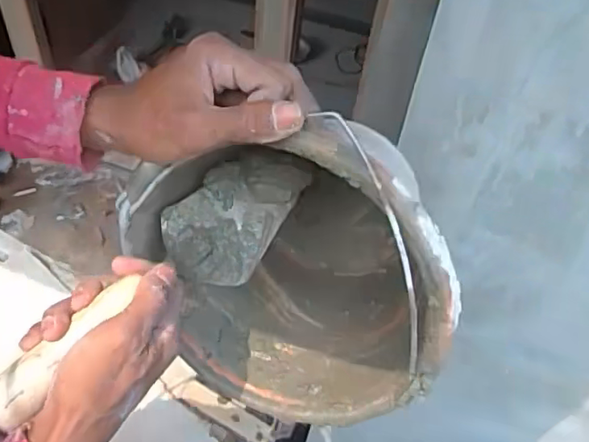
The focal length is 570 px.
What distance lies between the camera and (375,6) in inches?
109.16

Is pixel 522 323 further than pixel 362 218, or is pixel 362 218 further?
pixel 522 323

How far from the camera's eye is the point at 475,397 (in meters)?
1.024

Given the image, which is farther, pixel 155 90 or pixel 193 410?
pixel 193 410

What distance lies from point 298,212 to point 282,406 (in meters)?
0.190

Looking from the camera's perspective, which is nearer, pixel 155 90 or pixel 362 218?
pixel 155 90

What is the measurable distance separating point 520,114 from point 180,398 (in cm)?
103.0

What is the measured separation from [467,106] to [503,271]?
24.6 centimetres

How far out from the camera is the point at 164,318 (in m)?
0.355

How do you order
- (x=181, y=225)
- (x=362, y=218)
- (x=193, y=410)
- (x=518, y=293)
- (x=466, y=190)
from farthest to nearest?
(x=193, y=410), (x=518, y=293), (x=466, y=190), (x=362, y=218), (x=181, y=225)

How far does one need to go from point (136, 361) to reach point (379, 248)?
0.277m

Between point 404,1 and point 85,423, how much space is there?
8.847ft

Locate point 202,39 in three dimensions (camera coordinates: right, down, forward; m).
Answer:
(-0.056, -0.108, 0.347)

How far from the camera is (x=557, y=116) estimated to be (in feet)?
1.948

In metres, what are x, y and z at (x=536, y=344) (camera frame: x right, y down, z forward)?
(0.335, 0.174, 0.816)

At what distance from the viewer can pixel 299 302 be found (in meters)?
0.535

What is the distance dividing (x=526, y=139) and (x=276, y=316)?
12.55 inches

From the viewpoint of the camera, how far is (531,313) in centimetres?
78.5

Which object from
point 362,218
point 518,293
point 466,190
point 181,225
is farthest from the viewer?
point 518,293

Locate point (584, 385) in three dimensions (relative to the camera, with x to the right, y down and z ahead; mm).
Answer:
(412, 237, 836)

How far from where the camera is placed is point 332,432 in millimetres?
1376

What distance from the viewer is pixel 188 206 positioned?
1.439ft

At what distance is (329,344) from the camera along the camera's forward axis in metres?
0.493
